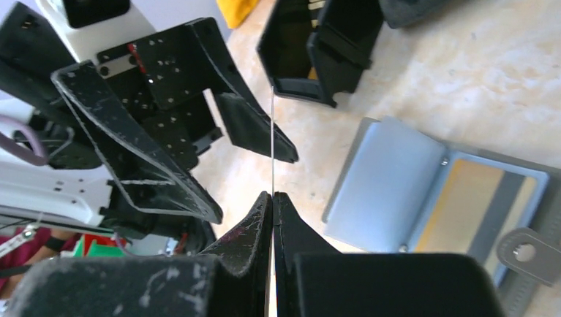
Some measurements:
- depth check: the point at 516,142 vs the point at 363,14, which is farther
A: the point at 363,14
B: the point at 516,142
- A
- Kindly provide the distance between the point at 139,169 and the point at 352,17.
A: 43 centimetres
B: 24 centimetres
- B
- Range to the point at 197,134?
A: 26 centimetres
B: 12 centimetres
- A
- At what distance from the camera does the point at 352,17 appear?
A: 30 centimetres
B: 109 centimetres
C: 58 centimetres
- A
- How far is the point at 363,14 from the point at 516,142?
A: 9 centimetres
B: 19 centimetres
C: 4 centimetres
- B
